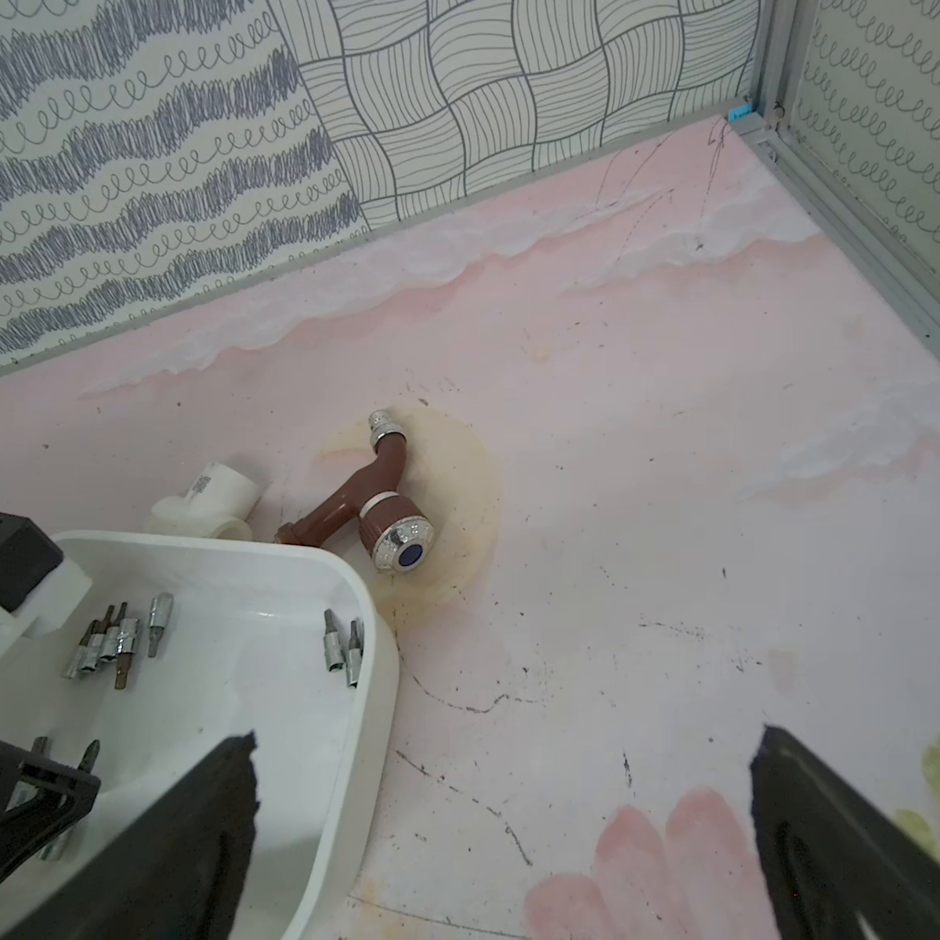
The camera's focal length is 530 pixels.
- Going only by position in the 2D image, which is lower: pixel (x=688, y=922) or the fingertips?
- In the 2D image, pixel (x=688, y=922) appears lower than the fingertips.
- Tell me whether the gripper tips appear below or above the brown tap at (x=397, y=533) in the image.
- In the image, the gripper tips are below the brown tap at (x=397, y=533).
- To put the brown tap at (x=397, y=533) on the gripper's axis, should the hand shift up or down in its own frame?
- Go down.
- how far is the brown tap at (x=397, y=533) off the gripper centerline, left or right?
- About 5.8 centimeters to the left.
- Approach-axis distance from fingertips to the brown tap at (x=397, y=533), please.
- Estimated 18.1 centimeters.
